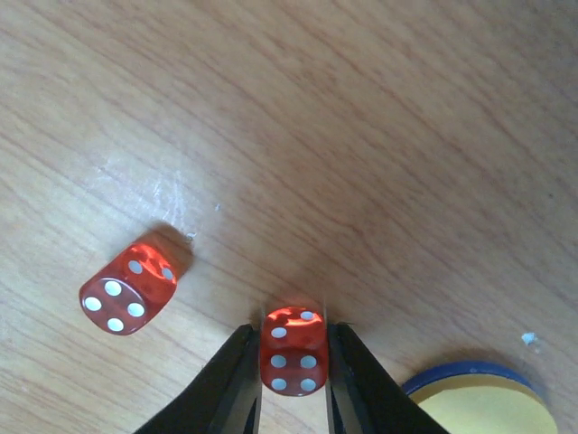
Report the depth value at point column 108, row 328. 3.2 inches
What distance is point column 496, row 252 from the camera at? 3.4 inches
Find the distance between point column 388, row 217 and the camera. 3.4 inches
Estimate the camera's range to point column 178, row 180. 3.3 inches
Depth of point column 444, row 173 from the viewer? 3.2 inches
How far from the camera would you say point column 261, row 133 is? 3.1 inches
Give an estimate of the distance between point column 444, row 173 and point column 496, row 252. 1.0 inches
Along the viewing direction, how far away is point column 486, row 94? 3.0 inches
